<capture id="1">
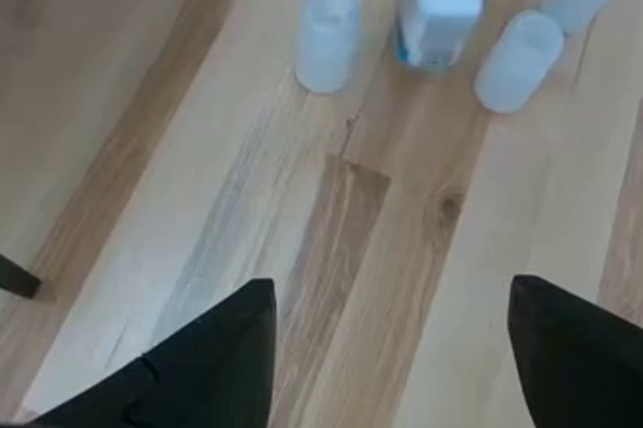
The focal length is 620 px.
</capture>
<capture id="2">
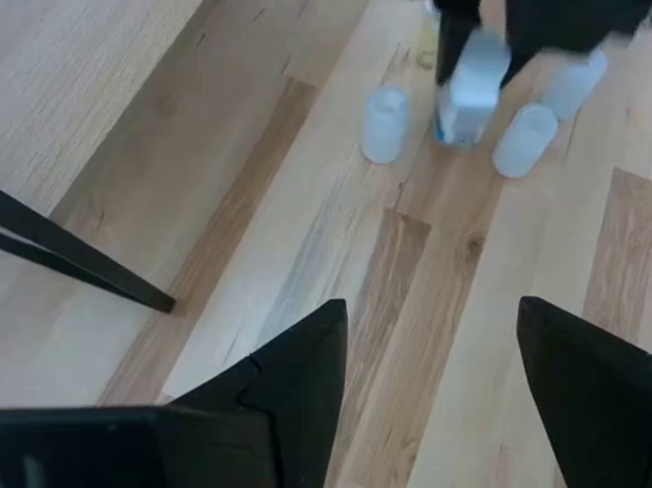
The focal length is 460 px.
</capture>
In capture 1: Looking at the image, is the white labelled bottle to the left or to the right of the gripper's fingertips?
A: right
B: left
A
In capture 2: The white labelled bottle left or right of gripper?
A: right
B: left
A
